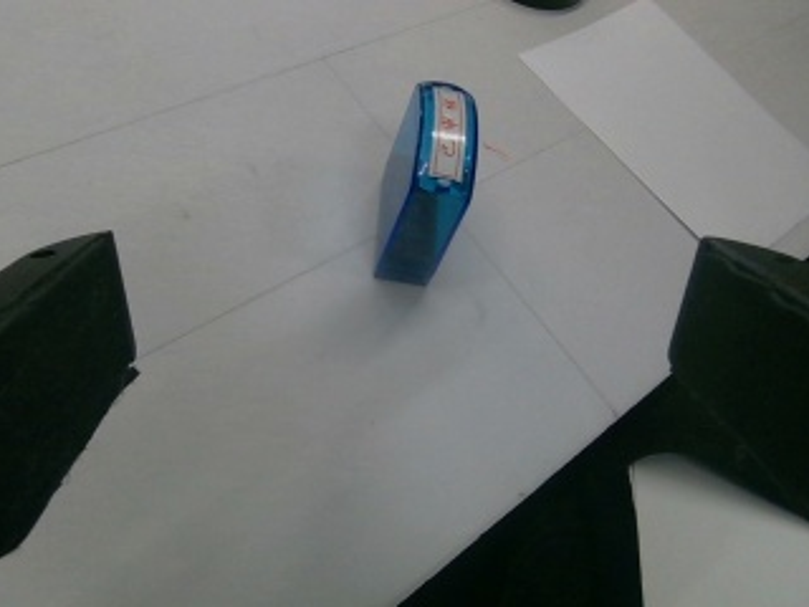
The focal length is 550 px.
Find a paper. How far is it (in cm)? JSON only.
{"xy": [719, 160], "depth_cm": 27.0}
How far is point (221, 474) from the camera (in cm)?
16.6
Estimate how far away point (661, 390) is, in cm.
21.9
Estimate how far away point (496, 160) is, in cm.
24.3
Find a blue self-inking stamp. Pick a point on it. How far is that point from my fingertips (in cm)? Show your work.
Where the fingertips would meet: pixel (388, 279), depth: about 10.8 cm
Blue self-inking stamp: pixel (428, 178), depth: about 16.2 cm
Ahead = object depth - fingertip depth = 16.2 - 10.8 = 5.4 cm
Right of the fingertips: about 1.4 cm
Down from the fingertips: about -3.2 cm
Distance = sqrt(ahead^2 + right^2 + down^2) = sqrt(5.4^2 + 1.4^2 + (-3.2)^2) = 6.4 cm
